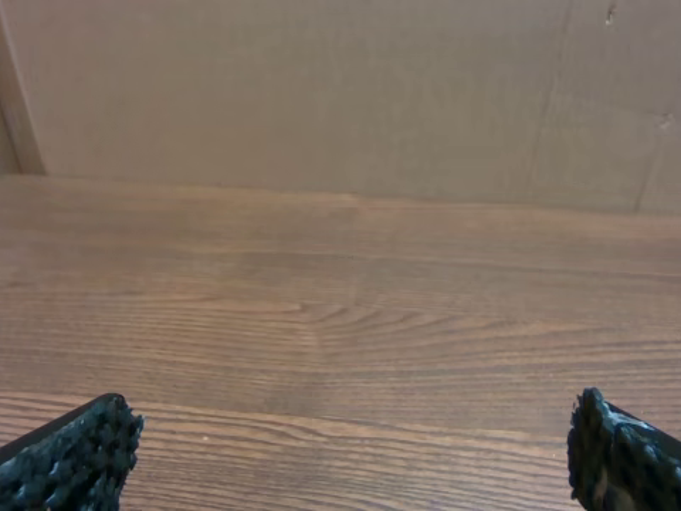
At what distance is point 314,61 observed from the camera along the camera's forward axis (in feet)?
1.81

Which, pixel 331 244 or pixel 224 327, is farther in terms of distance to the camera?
pixel 331 244

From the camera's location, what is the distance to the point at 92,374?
33.6 centimetres

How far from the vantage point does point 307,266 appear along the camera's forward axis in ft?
1.51

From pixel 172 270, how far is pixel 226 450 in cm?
22.4

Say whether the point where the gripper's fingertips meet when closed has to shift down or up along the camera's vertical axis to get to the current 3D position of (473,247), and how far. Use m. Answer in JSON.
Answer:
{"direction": "up", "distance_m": 0.042}

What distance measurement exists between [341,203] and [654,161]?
0.40 meters

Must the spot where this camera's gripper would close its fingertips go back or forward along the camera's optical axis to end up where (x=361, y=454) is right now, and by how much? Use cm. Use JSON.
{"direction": "forward", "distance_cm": 18.2}

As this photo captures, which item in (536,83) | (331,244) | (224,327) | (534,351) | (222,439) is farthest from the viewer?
(536,83)

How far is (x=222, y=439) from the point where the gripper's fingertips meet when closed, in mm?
223

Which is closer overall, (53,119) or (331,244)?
(331,244)

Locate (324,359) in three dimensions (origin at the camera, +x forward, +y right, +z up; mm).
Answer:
(349, -12, -79)

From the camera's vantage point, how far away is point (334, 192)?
24.57 inches

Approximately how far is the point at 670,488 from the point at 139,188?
66.5 cm

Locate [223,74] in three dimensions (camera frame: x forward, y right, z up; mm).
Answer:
(573, -144, 223)

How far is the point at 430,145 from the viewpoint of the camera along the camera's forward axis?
584 mm

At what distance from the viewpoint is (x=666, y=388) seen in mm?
319

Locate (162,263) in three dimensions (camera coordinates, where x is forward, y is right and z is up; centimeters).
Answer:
(46.6, -17.7, -0.8)

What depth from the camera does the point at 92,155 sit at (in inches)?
25.51

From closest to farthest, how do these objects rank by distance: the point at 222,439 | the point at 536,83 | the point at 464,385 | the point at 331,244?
the point at 222,439 < the point at 464,385 < the point at 331,244 < the point at 536,83

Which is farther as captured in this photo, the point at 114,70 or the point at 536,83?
the point at 114,70

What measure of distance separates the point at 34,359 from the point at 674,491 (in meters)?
0.40

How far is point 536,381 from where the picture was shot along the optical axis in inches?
12.87

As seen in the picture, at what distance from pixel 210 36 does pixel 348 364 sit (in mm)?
431

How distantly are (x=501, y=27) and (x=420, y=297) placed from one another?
0.33 metres

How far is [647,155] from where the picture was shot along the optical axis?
0.56m

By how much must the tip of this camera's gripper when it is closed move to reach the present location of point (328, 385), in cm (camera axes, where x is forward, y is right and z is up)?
(23.1, -1.1, -5.8)
